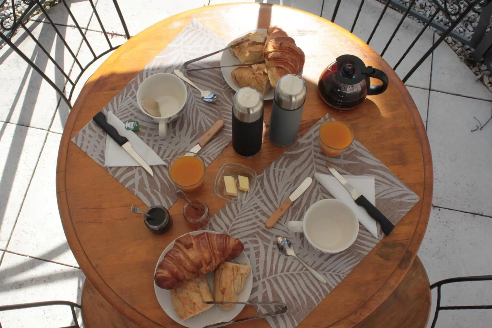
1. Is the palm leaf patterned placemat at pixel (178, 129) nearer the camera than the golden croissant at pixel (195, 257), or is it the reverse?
the golden croissant
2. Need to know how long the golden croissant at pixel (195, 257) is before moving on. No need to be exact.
approximately 191 mm
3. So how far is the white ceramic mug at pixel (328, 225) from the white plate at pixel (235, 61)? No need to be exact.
approximately 487 mm
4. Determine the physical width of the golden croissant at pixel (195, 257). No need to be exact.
approximately 90 mm
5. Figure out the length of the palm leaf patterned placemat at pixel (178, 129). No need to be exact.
approximately 433 mm
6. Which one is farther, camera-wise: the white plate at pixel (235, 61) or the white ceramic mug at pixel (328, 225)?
the white plate
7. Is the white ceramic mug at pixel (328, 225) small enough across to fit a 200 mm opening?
yes
